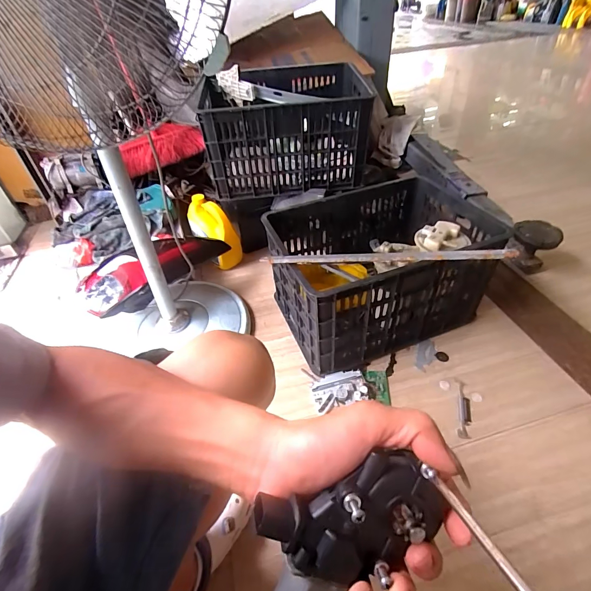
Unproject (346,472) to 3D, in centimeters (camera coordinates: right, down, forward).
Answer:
(3.0, 10.2, 20.9)

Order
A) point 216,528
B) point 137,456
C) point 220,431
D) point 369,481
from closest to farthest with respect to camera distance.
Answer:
point 369,481 < point 220,431 < point 137,456 < point 216,528

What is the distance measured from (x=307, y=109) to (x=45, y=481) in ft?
2.92

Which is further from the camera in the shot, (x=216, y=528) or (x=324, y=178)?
(x=324, y=178)

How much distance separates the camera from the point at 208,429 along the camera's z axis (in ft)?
0.81

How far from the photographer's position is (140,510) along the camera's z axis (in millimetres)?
335

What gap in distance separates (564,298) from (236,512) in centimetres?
97.4

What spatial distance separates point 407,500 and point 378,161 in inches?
62.78

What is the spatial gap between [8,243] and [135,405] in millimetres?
1298

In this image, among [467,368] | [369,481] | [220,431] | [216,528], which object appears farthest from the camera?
[467,368]

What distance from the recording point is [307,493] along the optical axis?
21.7cm

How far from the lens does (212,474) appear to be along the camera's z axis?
0.24 meters

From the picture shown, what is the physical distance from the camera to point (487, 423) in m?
0.73

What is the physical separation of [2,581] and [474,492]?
0.68 m

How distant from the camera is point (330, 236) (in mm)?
1001

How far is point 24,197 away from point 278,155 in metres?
1.05

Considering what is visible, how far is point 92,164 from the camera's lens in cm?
105.3

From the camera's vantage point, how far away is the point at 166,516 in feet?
1.11

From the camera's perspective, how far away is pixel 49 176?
1.06m

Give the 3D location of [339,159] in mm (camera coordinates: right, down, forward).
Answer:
(135, -433, 1053)

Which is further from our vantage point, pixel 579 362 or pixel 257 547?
pixel 579 362

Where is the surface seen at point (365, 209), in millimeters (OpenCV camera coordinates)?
(214, -270, 1042)

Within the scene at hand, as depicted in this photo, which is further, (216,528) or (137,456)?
(216,528)
